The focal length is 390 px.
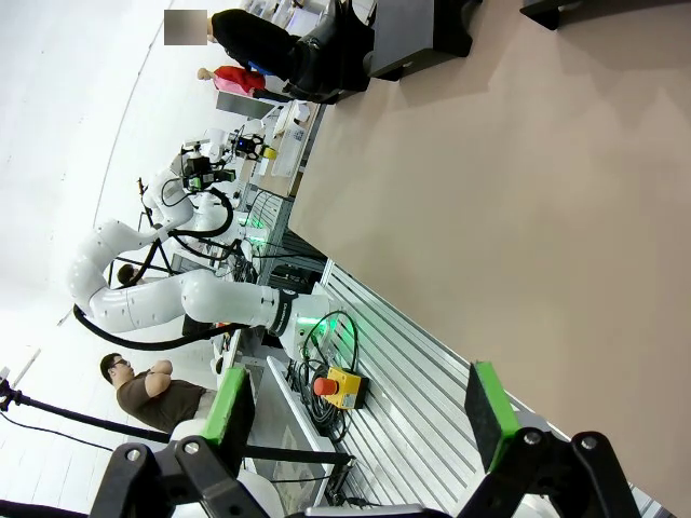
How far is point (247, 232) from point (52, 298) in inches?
136.30

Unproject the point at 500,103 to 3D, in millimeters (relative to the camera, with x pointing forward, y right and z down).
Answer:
(425, 188, -200)

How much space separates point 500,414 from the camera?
0.105 metres

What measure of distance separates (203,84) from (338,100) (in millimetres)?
4368

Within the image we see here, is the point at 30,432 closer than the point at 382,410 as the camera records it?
No

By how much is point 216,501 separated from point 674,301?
291 mm

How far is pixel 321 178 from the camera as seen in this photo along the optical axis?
997 millimetres

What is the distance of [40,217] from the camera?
3.879m

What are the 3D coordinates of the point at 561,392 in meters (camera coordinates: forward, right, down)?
(0.274, 0.175, 0.102)

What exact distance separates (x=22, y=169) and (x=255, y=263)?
414.5 cm

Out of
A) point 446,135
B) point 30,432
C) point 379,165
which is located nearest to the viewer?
point 446,135

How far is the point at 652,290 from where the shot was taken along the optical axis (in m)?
0.222

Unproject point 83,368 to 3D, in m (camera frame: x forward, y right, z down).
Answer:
(2.987, -2.450, 0.949)

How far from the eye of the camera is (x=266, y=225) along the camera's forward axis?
225.0 cm

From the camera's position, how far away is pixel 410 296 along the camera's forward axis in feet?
1.672

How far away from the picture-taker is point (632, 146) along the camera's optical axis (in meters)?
0.255

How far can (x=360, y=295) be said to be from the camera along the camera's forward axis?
93.4 centimetres

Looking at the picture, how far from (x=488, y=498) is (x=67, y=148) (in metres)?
5.468

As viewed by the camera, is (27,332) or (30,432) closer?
(30,432)

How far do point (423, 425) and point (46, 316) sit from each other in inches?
177.93

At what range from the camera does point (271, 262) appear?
207.7cm

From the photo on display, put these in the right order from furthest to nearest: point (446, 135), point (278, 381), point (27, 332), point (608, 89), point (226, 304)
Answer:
point (27, 332) > point (278, 381) > point (226, 304) > point (446, 135) > point (608, 89)

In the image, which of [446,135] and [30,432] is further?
[30,432]
